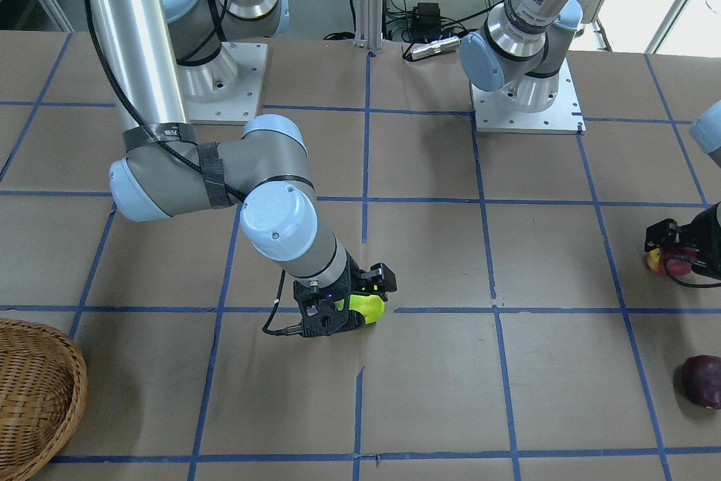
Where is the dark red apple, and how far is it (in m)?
(709, 380), 0.751 m
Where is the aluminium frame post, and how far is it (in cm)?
(367, 2), 108.8 cm
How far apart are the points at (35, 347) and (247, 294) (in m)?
0.328
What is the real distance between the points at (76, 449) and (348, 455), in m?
0.408
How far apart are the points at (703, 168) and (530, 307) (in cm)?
54.4
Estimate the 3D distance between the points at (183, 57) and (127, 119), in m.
0.513
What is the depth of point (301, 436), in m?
0.744
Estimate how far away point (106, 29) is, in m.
0.529
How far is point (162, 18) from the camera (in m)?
0.560
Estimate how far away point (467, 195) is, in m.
0.988
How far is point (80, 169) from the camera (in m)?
0.978
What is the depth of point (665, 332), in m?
0.861
